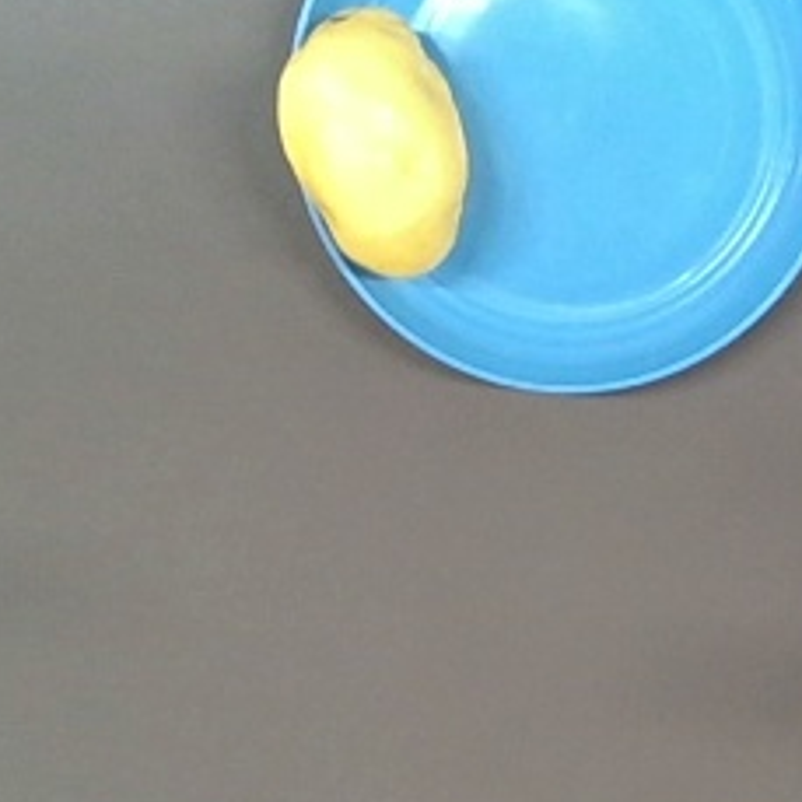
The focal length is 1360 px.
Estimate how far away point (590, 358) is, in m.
0.521
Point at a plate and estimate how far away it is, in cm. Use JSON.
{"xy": [632, 131], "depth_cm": 50.1}
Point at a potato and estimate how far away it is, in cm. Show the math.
Position in the image: (376, 145)
Edges: (319, 28), (437, 263)
Size in pixels = √((437 − 319)² + (263 − 28)²) = 263 px
Actual size ≈ 8.6 cm
Depth = focal length × actual size ÷ size in pixels = 1360 × 8.6 ÷ 263 = 44.5 cm
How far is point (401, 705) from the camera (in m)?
0.576
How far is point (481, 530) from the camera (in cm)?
55.2
